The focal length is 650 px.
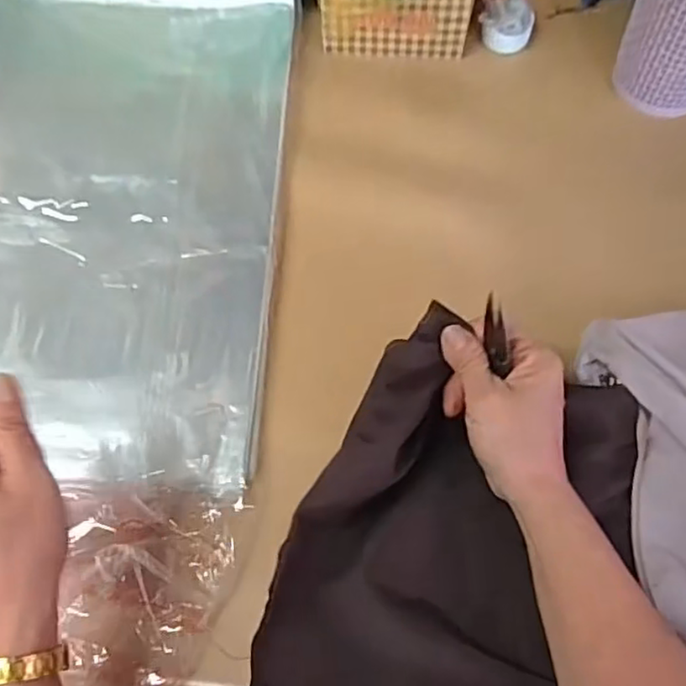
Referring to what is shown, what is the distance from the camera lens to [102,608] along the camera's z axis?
0.39 metres

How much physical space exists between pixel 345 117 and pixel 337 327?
183 millimetres

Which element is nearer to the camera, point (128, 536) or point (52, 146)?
point (128, 536)

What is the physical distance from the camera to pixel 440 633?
36.0 centimetres

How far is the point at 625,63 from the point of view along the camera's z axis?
1.928ft

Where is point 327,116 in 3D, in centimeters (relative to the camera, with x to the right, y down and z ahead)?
(-1.2, -17.2, 58.9)

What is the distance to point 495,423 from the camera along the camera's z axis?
15.20 inches

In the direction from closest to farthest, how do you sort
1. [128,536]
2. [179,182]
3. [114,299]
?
[128,536]
[114,299]
[179,182]

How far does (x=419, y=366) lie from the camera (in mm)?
402

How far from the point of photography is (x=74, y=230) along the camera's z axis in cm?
51.4

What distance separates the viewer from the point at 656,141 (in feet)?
1.96

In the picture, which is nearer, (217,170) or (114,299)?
(114,299)

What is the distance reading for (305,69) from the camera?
1.970ft

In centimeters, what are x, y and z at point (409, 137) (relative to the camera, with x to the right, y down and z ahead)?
(5.6, -16.0, 60.1)

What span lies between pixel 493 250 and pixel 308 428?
0.22 metres

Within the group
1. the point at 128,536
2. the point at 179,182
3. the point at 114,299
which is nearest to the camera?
the point at 128,536

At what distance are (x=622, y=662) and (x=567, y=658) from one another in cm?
3.4

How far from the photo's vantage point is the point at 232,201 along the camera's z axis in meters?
0.53

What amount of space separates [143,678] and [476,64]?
0.56 metres

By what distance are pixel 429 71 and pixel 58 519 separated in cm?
48.5

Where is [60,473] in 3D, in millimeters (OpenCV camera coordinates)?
(-184, 89, 416)

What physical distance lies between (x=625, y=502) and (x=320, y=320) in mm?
259

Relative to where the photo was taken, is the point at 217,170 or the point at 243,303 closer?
the point at 243,303
